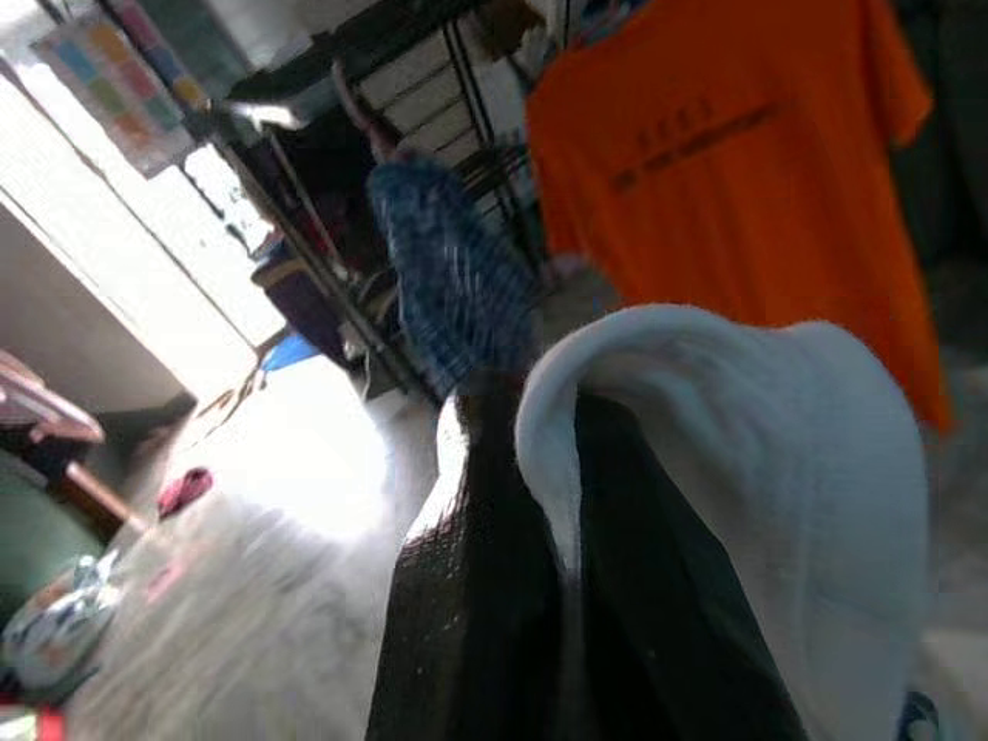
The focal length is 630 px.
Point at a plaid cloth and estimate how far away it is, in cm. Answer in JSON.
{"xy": [465, 286], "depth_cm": 69.7}
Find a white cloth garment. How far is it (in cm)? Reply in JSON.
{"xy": [783, 433], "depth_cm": 8.7}
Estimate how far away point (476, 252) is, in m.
0.683
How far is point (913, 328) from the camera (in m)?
0.785
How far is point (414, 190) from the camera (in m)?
0.668
